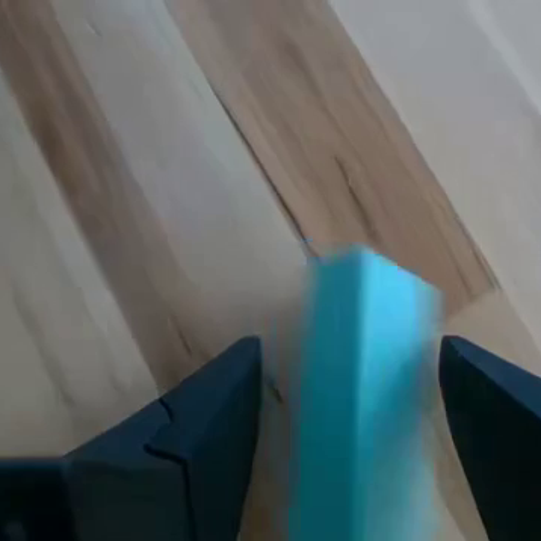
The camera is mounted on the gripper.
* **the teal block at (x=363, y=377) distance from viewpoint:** 0.097 meters
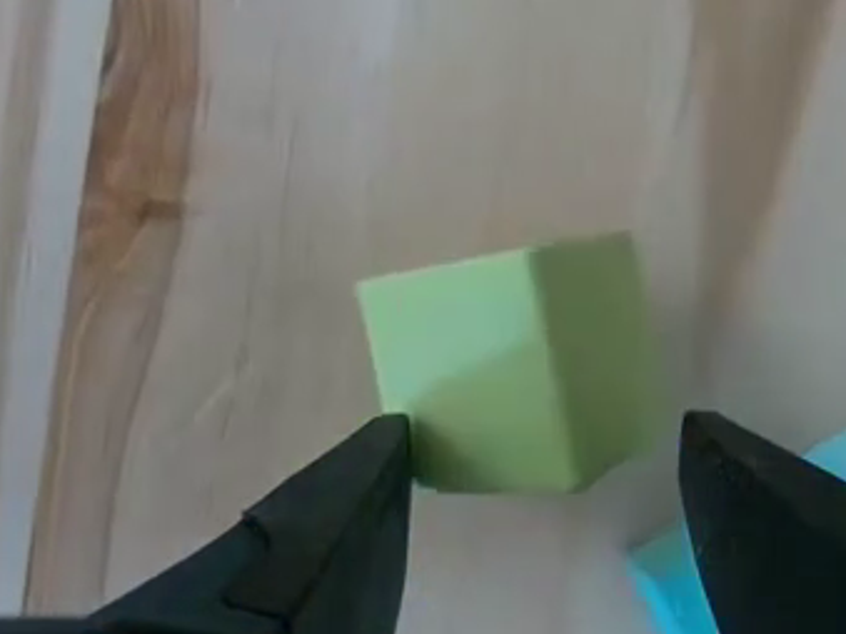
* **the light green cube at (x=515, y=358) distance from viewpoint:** 0.103 meters
